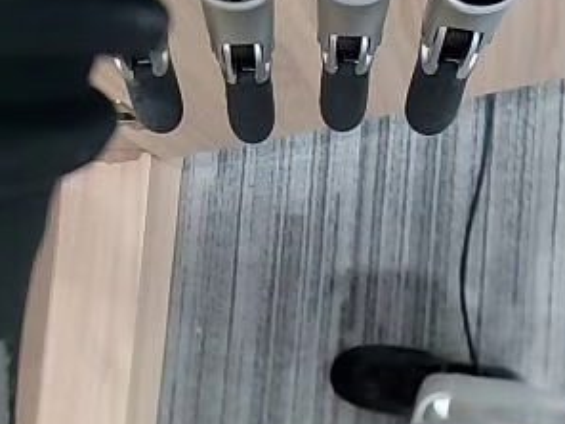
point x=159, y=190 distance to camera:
65cm.
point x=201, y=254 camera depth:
67cm.
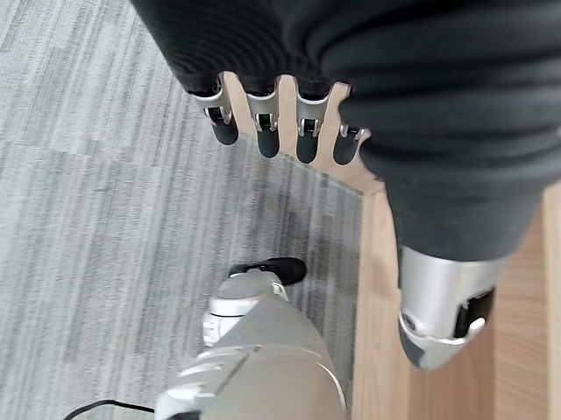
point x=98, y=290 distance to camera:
57cm.
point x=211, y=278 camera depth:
62cm.
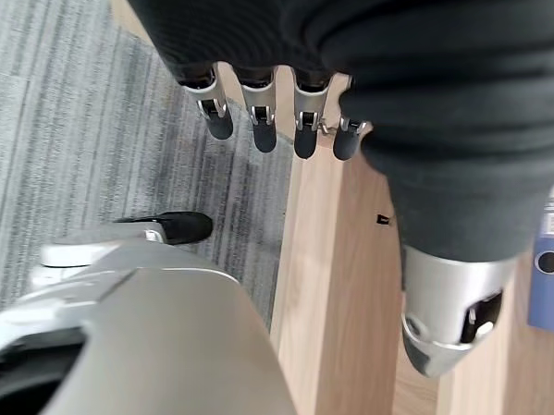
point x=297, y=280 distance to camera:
63cm.
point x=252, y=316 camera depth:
15cm.
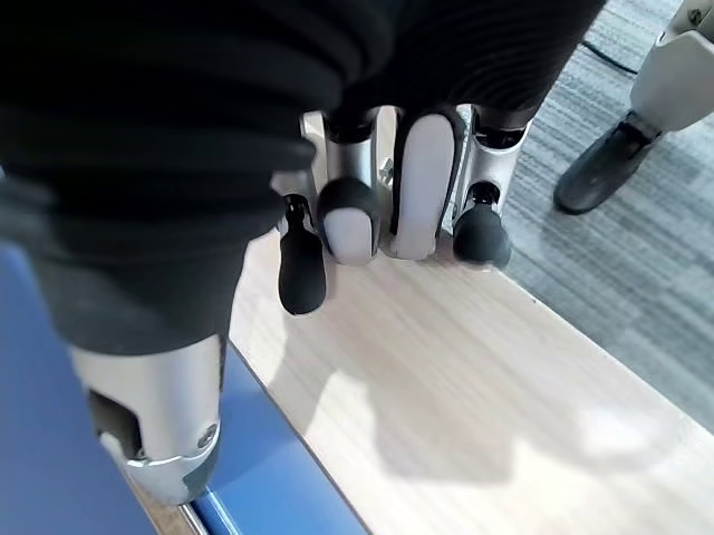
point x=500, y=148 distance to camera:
12cm.
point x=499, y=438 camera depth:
15cm.
